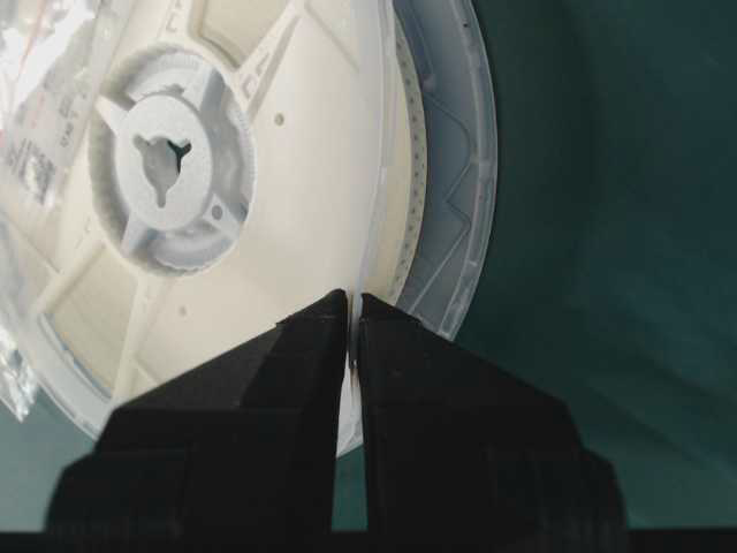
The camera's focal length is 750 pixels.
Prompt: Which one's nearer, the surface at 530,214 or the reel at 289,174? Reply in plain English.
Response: The nearer one is the surface at 530,214.

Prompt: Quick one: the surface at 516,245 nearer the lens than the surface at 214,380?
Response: no

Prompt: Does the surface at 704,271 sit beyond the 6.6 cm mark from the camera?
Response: yes

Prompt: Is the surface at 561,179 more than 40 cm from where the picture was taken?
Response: no

